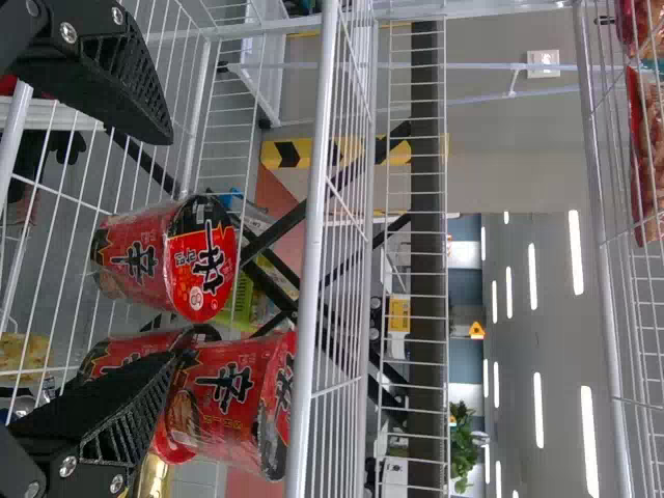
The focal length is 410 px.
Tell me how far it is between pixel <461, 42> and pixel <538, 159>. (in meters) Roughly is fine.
0.6 m

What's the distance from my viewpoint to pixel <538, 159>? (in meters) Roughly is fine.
1.6 m

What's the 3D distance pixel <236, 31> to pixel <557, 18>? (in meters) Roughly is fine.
1.6 m

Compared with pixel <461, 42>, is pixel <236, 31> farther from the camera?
no

